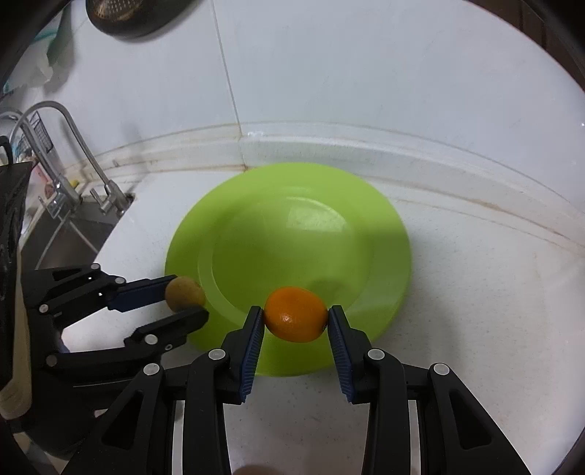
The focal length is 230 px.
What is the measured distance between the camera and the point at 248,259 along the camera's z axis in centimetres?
19.8

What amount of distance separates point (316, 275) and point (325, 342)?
58 mm

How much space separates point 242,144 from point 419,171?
0.720ft

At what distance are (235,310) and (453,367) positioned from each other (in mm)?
183

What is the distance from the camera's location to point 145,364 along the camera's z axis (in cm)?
8.4

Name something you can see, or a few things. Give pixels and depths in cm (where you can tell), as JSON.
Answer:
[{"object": "tan fruit", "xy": [184, 293], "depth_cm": 13.5}, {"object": "orange", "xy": [295, 318], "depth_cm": 10.9}, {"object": "sink", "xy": [69, 234]}]

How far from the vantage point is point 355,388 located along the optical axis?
63 millimetres

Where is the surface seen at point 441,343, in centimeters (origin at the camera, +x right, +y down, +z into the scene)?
(11.7, 7.4, 14.2)

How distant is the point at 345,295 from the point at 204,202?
0.173m

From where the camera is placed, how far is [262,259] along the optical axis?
0.197 metres

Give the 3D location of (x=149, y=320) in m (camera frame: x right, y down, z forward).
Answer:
(-0.139, 0.066, 0.174)

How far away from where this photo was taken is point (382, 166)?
236 mm

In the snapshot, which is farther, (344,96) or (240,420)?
(344,96)

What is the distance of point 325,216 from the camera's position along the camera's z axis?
215mm

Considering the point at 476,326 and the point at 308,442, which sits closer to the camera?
the point at 308,442

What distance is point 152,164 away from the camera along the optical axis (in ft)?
1.032

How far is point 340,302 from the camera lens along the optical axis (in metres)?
0.165

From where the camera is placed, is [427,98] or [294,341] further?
[427,98]
